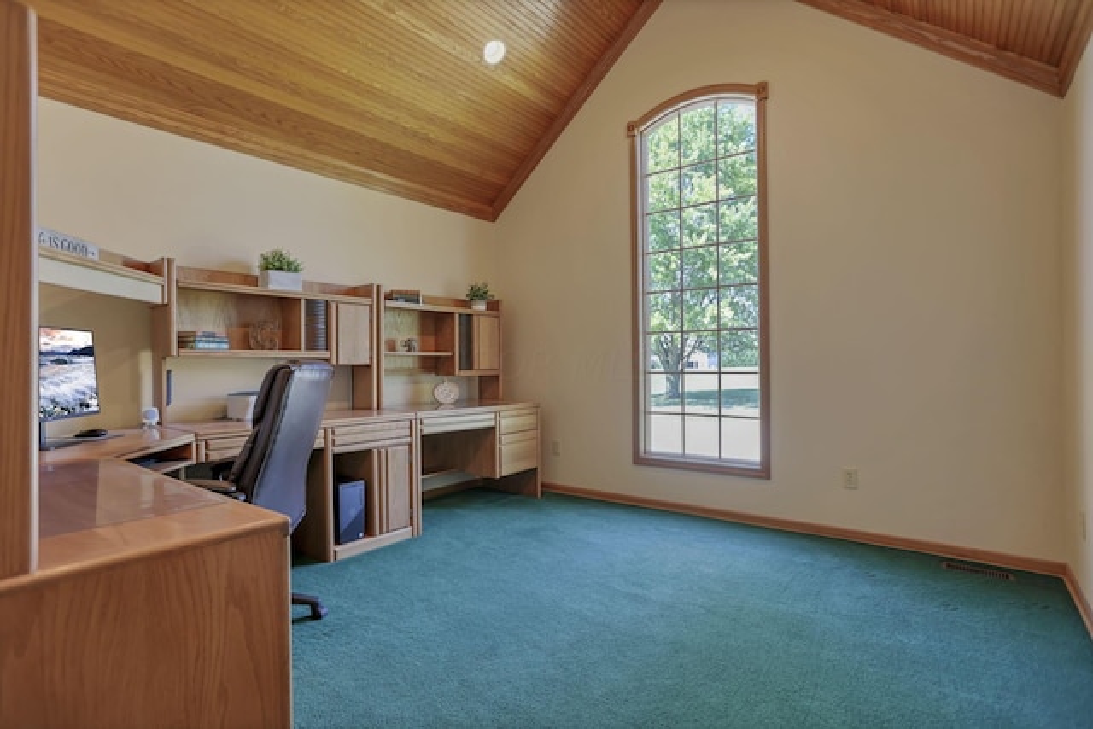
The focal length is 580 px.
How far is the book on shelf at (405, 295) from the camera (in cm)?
431.2
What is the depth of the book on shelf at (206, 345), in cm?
320.8
